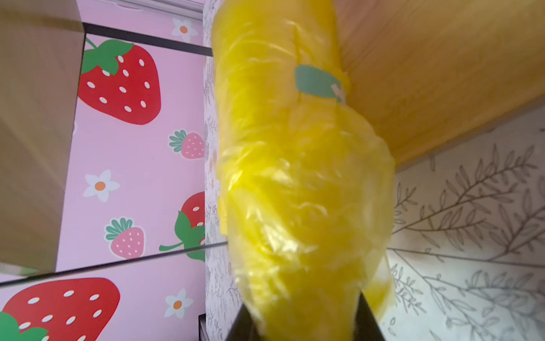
Of point column 458, row 279 and point column 531, row 76, the one sitting further away is point column 458, row 279.
From the viewpoint of this photo, point column 158, row 4 is 0.622 metres away.
In the depth comparison of point column 62, row 293 and point column 239, row 33, the closer one is point column 239, row 33.
As the crow flies, point column 531, row 76 to point column 30, row 309 is 0.784 metres.
Measured from the camera, point column 30, row 309 is 0.570 metres away.
